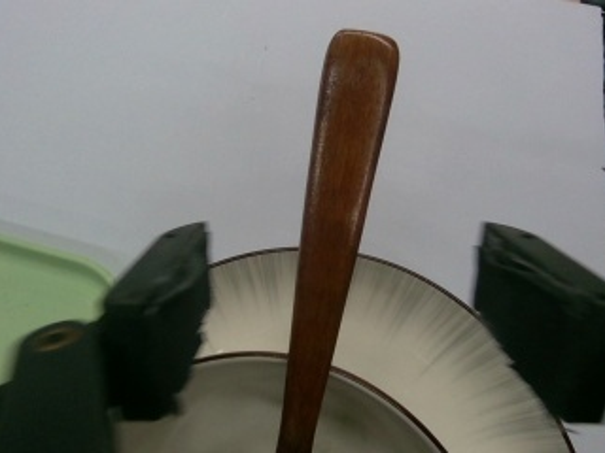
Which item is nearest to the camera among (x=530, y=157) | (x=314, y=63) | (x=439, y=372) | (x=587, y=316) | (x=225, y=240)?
(x=587, y=316)

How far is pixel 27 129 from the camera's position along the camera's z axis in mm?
219

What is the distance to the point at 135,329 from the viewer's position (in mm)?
65

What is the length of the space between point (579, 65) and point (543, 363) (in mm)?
246

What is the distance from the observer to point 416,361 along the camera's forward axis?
0.157 meters

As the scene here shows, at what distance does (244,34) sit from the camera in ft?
0.815

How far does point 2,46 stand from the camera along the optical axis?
9.54 inches

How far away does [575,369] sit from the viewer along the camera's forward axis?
0.066 m

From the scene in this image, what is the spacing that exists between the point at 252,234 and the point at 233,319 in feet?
0.149

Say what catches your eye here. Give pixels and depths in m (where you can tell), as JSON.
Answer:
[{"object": "wooden spoon", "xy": [337, 218]}, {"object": "white bowl", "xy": [435, 319], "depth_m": 0.155}]

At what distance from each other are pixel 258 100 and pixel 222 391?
0.161 meters

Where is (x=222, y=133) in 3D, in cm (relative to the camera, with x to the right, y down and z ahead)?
(-4.3, -5.0, 21.9)

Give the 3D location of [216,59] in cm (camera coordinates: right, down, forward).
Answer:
(-5.0, -9.8, 24.0)

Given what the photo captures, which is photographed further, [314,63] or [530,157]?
[314,63]

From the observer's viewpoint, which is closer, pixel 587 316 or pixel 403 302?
pixel 587 316

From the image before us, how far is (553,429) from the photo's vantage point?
13.6cm

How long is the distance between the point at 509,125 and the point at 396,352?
5.77 inches

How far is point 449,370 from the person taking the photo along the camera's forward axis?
0.151 meters
